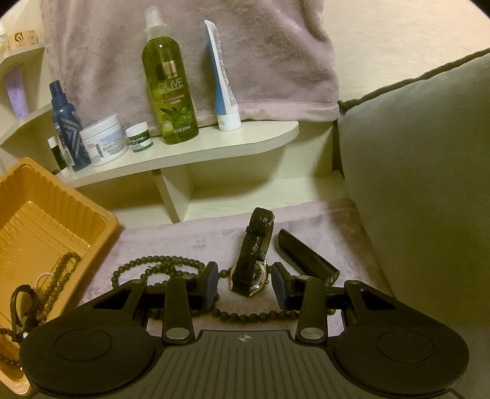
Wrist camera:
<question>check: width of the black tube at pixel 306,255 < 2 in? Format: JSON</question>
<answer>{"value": true}</answer>
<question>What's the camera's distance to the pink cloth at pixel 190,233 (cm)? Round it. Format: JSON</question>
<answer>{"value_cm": 28}</answer>
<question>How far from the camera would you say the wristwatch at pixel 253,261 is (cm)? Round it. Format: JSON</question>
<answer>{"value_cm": 19}</answer>
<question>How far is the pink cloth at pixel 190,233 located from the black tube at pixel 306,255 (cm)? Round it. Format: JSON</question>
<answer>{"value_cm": 15}</answer>
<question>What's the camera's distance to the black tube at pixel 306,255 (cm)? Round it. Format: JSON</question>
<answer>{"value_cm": 20}</answer>
